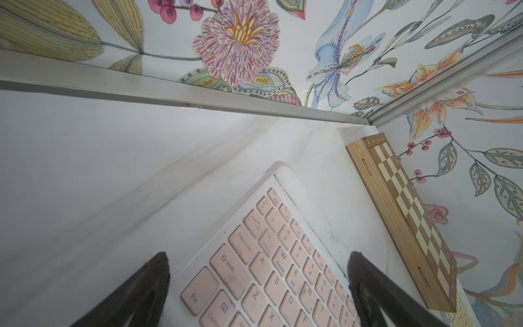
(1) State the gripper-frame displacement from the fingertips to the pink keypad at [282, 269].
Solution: right by 0.02m, then down by 0.05m, then forward by 0.03m
